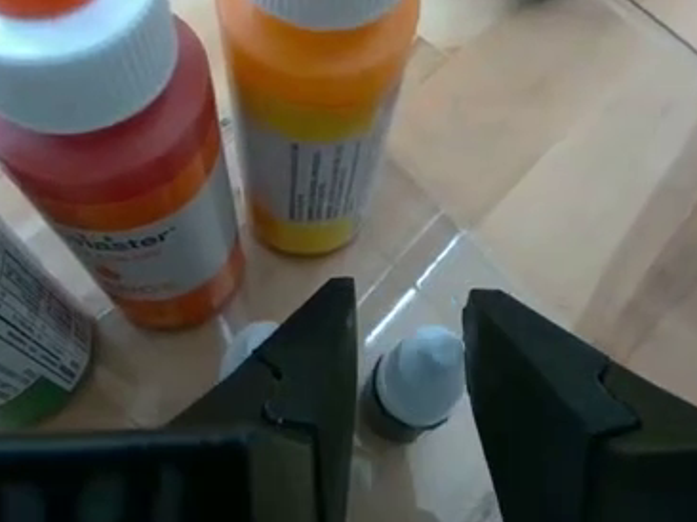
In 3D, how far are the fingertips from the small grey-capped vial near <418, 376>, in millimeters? 18 millimeters
